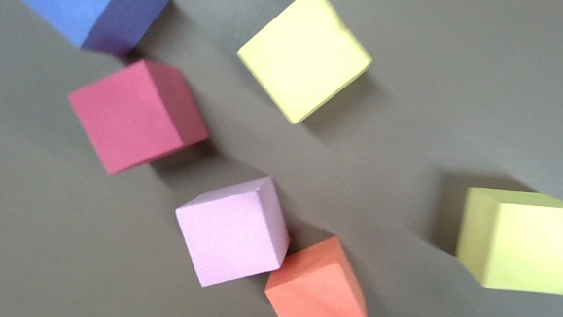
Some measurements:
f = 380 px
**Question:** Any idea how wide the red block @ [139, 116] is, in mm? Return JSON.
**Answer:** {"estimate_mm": 80}

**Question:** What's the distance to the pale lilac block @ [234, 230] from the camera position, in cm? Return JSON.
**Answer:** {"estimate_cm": 26.1}

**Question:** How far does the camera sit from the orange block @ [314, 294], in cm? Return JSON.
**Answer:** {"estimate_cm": 27.6}

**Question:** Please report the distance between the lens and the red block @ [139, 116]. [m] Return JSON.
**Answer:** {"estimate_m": 0.251}

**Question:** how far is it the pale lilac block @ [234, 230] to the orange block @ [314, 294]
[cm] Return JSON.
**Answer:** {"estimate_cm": 7.4}

